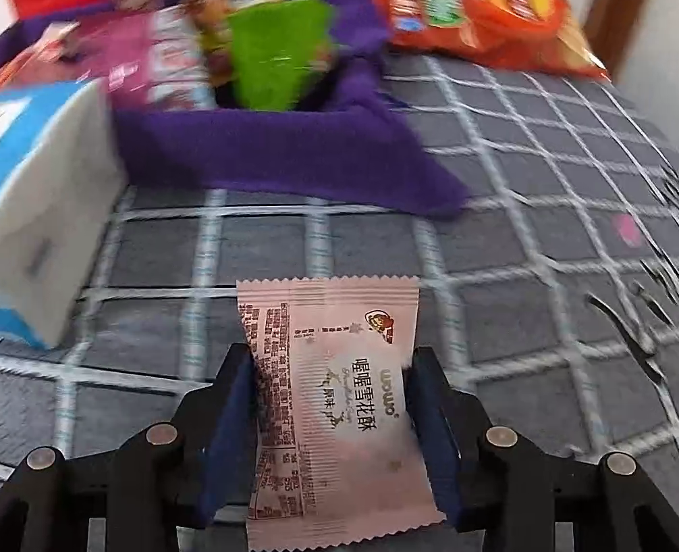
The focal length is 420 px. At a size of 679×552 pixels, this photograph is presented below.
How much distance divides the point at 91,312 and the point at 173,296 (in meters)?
0.032

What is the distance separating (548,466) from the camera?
67 mm

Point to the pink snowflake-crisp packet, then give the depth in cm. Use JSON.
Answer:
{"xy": [335, 403], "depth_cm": 10.3}

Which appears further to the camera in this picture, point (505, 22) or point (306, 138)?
point (505, 22)

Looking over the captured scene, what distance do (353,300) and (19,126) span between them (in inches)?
4.91

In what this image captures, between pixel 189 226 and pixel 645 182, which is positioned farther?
pixel 645 182

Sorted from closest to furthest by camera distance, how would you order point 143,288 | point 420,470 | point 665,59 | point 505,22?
point 420,470
point 143,288
point 505,22
point 665,59

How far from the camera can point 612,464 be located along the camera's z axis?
0.064m

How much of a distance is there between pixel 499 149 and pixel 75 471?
21.8 cm

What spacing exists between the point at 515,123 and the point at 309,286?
176 mm

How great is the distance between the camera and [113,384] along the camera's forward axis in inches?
4.46

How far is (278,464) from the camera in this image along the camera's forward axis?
0.324 feet

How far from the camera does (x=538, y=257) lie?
0.156m

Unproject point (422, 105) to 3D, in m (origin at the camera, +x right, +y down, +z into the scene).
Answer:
(0.047, -0.096, 0.219)

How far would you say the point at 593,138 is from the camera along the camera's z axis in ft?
0.740

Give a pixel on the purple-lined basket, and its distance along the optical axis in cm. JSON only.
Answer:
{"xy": [270, 136], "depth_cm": 15.0}

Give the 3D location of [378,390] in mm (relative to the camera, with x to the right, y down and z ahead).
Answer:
(10, 30, 105)

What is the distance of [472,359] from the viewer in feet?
0.421

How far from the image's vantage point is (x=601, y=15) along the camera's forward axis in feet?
1.254
